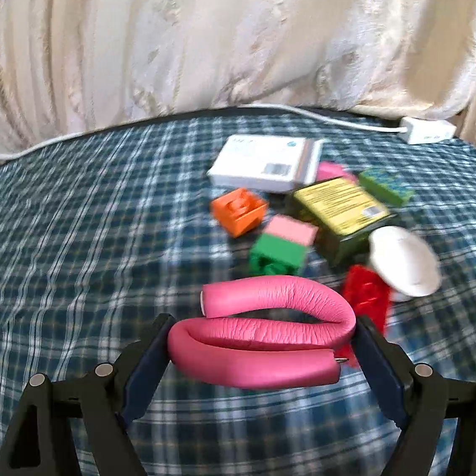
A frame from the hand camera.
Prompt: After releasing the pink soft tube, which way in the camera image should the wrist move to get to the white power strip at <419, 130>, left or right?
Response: right

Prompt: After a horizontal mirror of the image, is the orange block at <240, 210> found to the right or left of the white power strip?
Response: right

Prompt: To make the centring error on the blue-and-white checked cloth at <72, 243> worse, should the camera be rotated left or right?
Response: right

